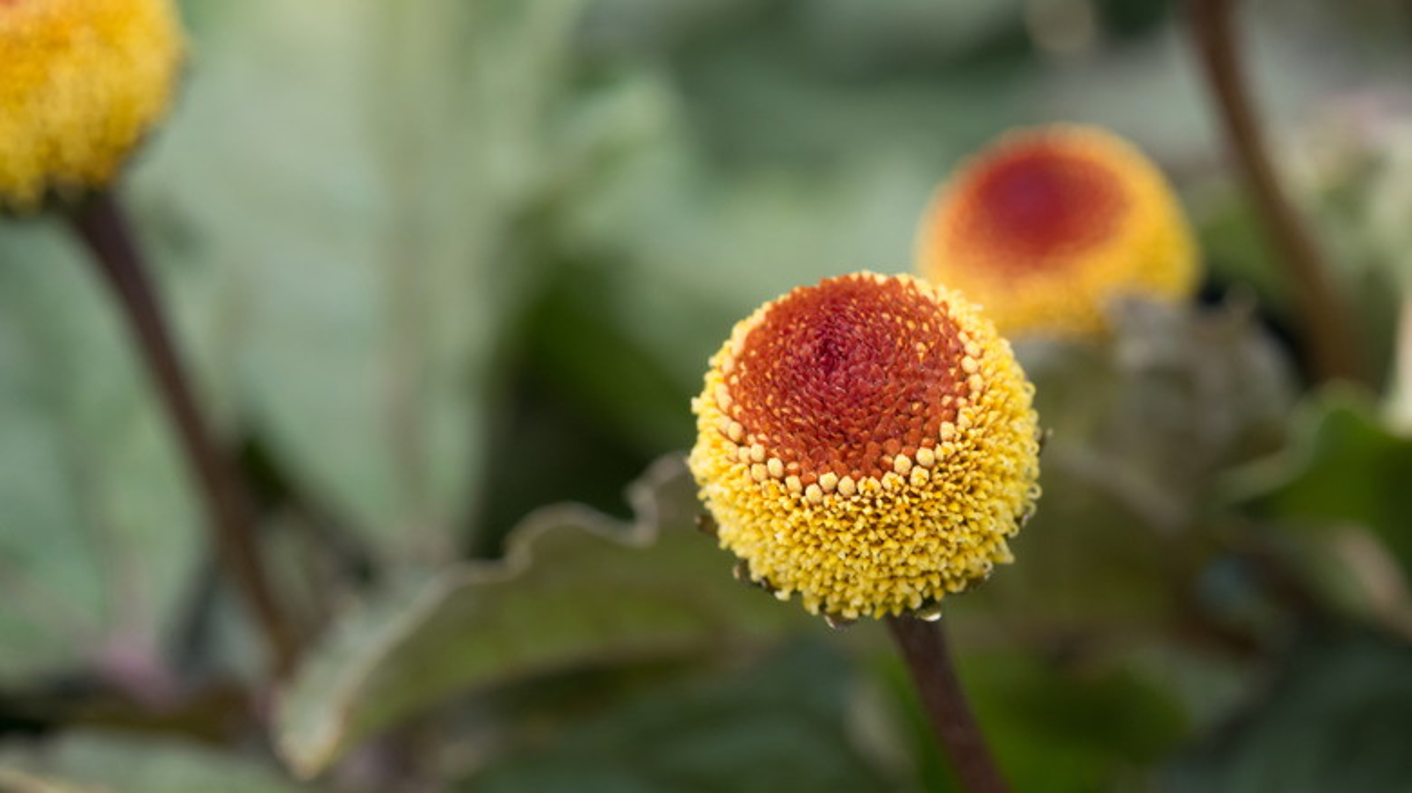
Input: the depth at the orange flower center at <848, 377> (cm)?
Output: around 11.7 cm
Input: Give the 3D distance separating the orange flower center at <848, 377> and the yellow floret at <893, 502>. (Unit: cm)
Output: around 0.7 cm
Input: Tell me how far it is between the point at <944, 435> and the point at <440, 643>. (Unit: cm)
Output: around 4.9 cm
